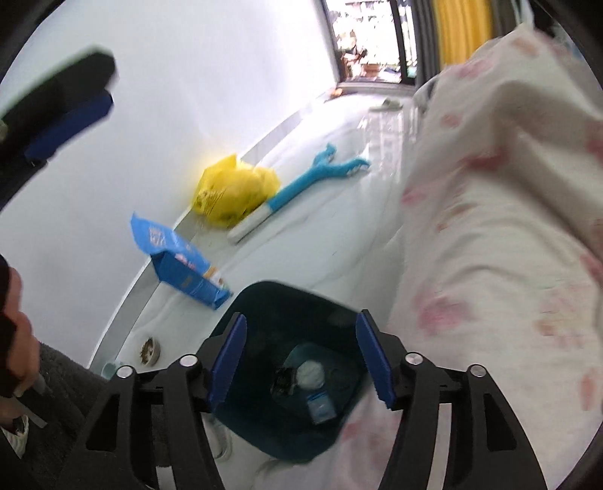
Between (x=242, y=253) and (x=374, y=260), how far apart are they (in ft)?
1.439

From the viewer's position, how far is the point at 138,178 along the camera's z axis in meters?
0.631

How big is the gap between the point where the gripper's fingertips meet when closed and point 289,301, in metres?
0.236

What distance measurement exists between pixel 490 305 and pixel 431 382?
0.301 feet

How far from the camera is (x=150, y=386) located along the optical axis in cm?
6.2

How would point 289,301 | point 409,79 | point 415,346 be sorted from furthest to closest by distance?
point 409,79, point 289,301, point 415,346

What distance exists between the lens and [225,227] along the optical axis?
862 millimetres

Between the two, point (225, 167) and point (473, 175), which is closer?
point (473, 175)

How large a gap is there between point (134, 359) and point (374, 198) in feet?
3.498

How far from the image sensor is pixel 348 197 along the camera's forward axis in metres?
0.828

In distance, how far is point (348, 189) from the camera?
2.808 ft

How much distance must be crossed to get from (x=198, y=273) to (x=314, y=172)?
60.3 centimetres

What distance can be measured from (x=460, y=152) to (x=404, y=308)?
175 mm

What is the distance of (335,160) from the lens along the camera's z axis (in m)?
1.000

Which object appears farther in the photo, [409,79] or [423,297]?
[409,79]

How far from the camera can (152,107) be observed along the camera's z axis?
0.567 metres

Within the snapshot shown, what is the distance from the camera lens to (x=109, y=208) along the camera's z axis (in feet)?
1.856

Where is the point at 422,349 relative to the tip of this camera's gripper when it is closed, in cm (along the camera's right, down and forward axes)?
(8.8, 3.4, 1.4)

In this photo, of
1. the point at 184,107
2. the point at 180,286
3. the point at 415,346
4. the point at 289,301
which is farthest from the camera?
the point at 184,107

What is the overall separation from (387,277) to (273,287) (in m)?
0.380

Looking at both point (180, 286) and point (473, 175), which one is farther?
point (180, 286)

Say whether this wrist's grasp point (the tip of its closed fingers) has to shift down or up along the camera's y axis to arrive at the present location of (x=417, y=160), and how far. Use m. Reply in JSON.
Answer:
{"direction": "up", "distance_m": 0.144}

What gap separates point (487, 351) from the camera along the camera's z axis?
0.299 ft

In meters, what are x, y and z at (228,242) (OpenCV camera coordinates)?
(-0.272, -0.045, 0.840)

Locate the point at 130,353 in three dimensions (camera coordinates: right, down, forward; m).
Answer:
(-0.637, 0.373, 0.636)

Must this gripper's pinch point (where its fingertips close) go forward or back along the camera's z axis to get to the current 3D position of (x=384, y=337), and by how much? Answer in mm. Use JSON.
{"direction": "back", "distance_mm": 39}

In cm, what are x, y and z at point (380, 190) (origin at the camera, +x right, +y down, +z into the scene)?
(29.7, -23.8, 81.0)
